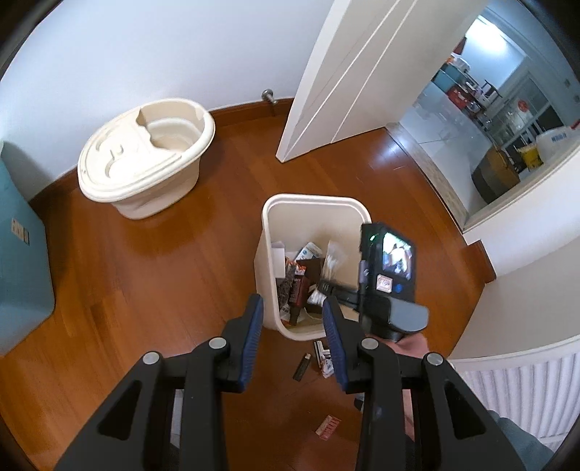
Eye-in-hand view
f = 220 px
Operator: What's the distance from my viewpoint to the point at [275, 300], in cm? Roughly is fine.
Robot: 30 cm.
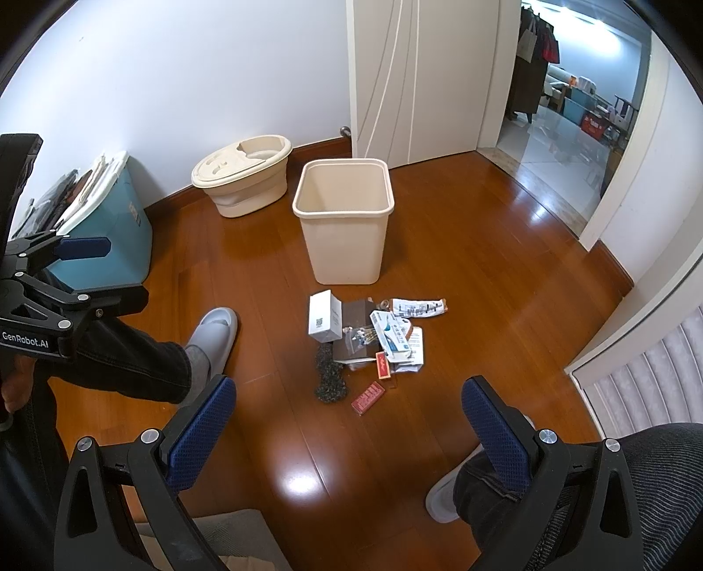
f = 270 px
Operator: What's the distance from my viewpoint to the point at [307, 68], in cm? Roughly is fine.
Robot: 76 cm.
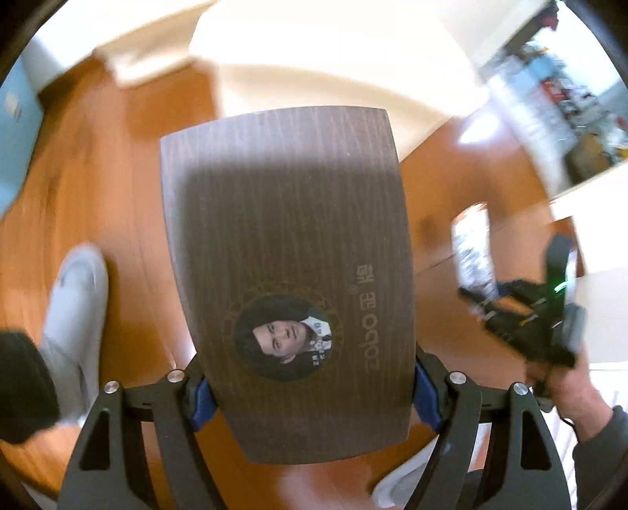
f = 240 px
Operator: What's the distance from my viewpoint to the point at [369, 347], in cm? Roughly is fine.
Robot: 9 cm.
